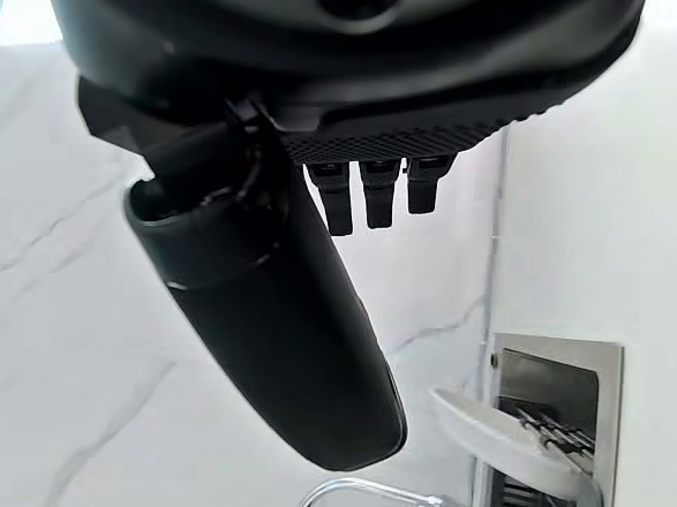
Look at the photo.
Question: Is it the case that point (664, 54) is closer to the camera than point (385, 326)? (yes/no)
Answer: Yes

Question: How far does point (466, 307) lie from the point of view of this shot?
Answer: It's about 538 mm away.

Question: Please determine how far apart point (422, 259) and point (6, 256) are.
Answer: Just about 722 mm.

Question: In this picture, how far from the camera is point (77, 366)?
Answer: About 566 mm.

Question: In three-dimensional space, how far apart are point (664, 54) and point (385, 326)?
Answer: Roughly 430 mm in a straight line.

Question: What's the spatial distance between point (77, 366) and point (10, 387)?
Answer: My estimate is 119 mm.

Question: Find the distance between point (6, 256) and the camera.
Answer: Estimated at 619 mm.

